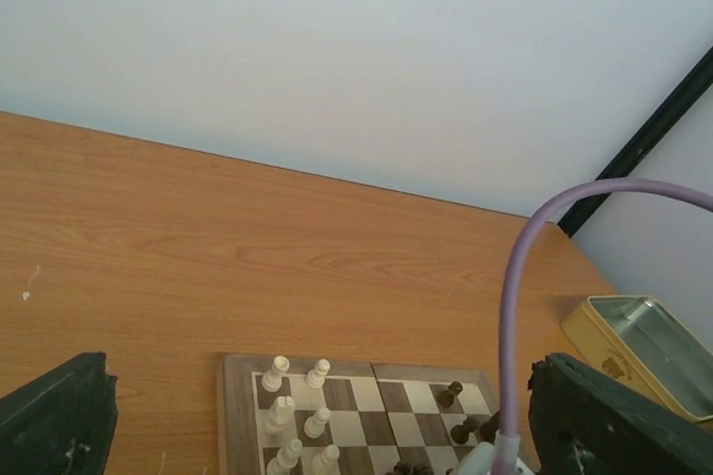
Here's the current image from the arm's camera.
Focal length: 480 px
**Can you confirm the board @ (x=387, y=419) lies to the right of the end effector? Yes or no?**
yes

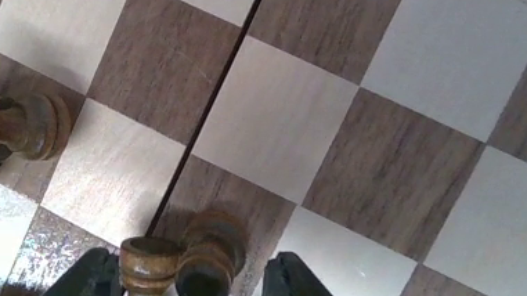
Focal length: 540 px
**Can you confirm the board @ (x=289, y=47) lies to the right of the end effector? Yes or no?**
yes

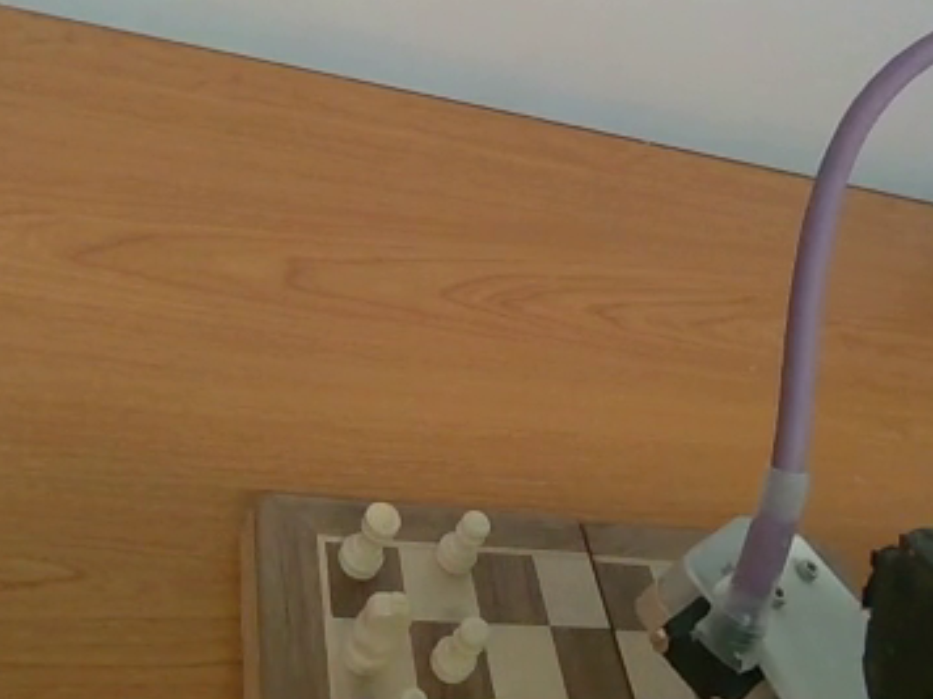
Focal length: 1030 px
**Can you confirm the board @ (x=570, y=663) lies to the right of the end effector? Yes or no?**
yes

